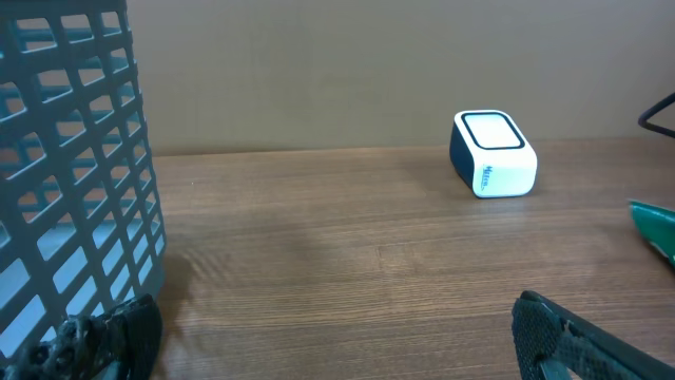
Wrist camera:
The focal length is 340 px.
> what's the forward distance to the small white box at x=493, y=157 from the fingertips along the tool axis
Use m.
0.353 m more.
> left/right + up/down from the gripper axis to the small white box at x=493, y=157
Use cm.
It's 20.1 cm to the right and 8.7 cm down.
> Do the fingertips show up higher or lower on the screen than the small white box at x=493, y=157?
The fingertips are lower in the camera image.
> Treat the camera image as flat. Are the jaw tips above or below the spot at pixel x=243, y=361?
In the camera image, the jaw tips are above the spot at pixel x=243, y=361.
